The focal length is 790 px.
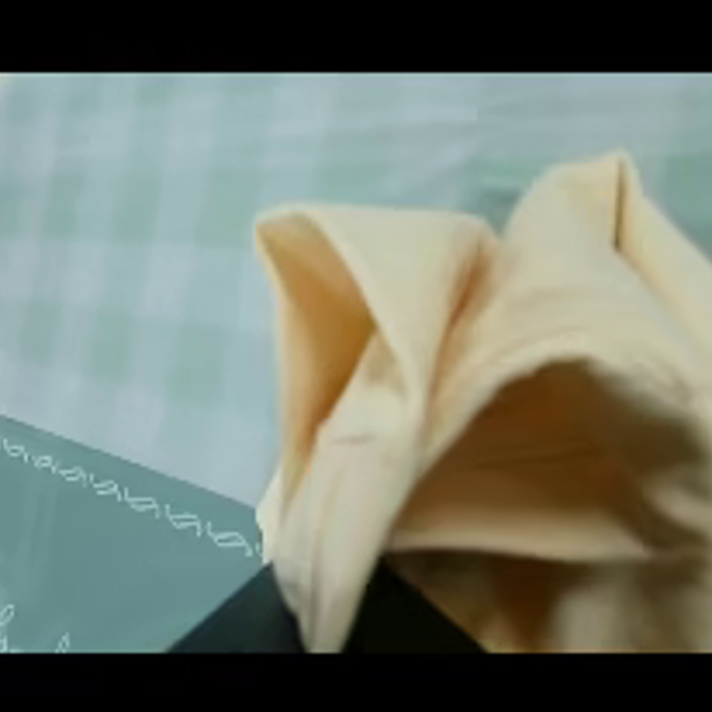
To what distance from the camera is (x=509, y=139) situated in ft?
1.00

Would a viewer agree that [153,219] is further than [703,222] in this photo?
Yes

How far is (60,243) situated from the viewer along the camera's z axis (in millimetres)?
514

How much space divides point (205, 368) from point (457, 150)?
0.16 metres

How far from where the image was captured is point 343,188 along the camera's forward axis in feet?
1.16

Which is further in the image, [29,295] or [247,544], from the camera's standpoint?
[29,295]

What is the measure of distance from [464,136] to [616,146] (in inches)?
2.44

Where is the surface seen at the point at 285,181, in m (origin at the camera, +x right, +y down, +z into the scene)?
(-0.033, -0.082, 0.377)

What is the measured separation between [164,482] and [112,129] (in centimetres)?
22.3

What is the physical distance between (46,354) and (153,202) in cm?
13.8

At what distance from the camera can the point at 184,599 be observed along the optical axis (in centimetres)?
39.1

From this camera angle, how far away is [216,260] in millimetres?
402

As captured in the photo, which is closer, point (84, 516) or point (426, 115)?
point (426, 115)

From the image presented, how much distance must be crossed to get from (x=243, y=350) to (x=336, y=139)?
0.348ft

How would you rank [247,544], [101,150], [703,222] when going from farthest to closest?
1. [101,150]
2. [247,544]
3. [703,222]

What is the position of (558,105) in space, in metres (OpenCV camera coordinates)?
(0.072, -0.089, 0.295)

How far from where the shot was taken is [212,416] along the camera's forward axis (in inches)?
15.34

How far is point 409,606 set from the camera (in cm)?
14.9

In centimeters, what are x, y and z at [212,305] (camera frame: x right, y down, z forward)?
(-7.3, -2.5, 40.0)

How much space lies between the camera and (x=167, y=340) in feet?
1.38

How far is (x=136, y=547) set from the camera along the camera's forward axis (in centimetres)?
42.2

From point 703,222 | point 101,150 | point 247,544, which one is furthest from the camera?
point 101,150
